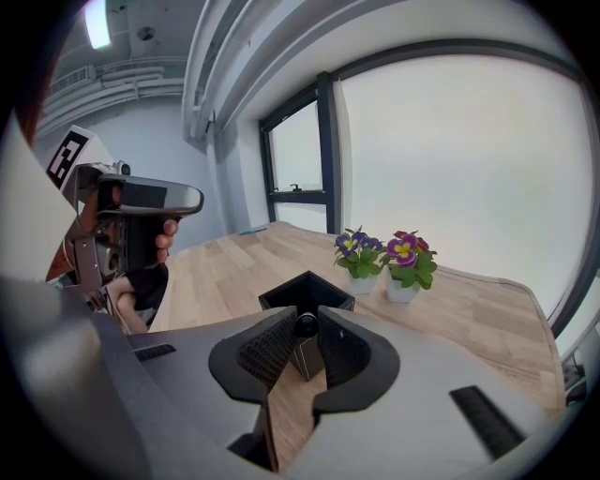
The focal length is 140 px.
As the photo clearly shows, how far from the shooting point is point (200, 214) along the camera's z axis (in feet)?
5.979

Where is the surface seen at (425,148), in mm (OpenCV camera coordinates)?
(588, -440, 501)

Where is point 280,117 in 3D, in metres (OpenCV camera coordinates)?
(-0.231, -1.105, 1.057)

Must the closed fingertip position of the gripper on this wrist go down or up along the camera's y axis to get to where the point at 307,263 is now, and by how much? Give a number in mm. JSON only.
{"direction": "down", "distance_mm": 32}

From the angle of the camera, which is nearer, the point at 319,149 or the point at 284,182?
the point at 319,149

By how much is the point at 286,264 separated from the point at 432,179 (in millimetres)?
788

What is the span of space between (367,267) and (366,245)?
4.3cm

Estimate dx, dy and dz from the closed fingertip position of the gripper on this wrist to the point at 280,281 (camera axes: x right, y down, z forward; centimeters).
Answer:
(-6.2, 6.8, 27.0)

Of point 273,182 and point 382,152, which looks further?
point 273,182

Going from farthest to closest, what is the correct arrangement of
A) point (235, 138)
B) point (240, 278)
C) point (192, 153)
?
point (192, 153) → point (235, 138) → point (240, 278)

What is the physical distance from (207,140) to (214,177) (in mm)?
536

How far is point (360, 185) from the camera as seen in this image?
2.771 ft

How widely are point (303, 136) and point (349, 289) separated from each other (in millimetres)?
1184

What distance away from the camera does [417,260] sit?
0.204 m

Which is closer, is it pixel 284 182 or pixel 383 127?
pixel 383 127

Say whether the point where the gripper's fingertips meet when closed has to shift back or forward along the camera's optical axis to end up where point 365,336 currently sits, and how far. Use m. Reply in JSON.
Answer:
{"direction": "back", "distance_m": 0.047}

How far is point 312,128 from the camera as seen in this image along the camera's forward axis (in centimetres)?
91.7

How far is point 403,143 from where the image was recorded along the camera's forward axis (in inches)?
22.47

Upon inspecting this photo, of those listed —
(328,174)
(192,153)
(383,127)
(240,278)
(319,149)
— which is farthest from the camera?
(192,153)

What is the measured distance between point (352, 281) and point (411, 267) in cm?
11.7

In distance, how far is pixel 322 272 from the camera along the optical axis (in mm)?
403

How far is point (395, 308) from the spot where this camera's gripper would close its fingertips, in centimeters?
25.8

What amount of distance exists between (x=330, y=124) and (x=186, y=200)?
3.164ft

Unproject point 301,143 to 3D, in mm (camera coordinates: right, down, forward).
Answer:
(-38, -786, 1053)

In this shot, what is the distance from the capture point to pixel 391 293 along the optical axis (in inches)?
10.16

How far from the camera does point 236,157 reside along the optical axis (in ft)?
4.345

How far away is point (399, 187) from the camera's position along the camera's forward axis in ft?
2.187
